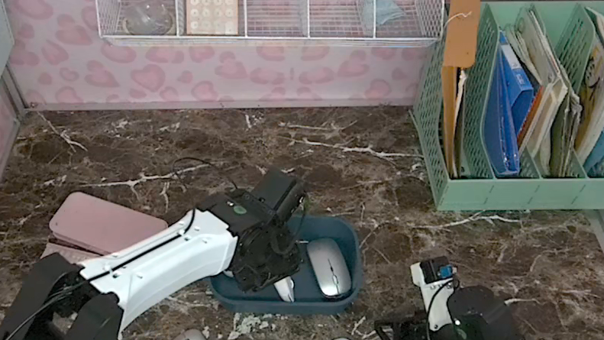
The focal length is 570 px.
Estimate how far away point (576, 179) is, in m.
1.014
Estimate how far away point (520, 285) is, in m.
0.963
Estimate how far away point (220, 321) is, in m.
0.925
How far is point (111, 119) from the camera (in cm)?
121.6
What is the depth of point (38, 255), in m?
0.999
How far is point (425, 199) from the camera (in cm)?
107.5
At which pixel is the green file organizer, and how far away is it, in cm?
(523, 105), 96.3 cm
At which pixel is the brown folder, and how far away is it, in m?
(461, 51), 0.835 m
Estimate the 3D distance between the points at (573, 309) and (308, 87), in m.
0.647
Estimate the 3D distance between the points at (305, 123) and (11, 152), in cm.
61.7
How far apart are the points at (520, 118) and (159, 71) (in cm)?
70.7
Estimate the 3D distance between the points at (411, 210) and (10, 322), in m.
0.749
